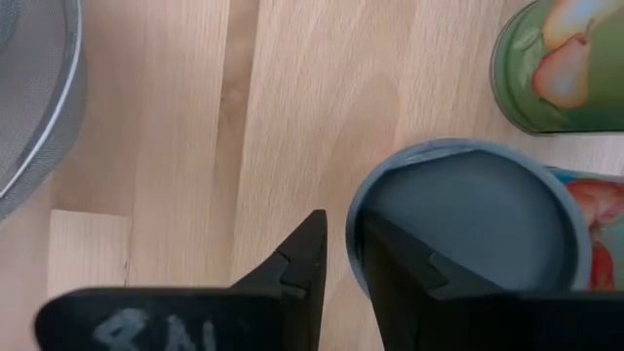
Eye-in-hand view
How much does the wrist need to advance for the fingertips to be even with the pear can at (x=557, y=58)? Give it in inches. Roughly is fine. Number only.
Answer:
1
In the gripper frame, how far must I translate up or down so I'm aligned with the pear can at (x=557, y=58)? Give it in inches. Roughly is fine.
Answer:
up by 2
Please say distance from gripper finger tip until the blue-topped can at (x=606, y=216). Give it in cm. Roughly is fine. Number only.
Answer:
8
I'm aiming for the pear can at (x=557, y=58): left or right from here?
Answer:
right
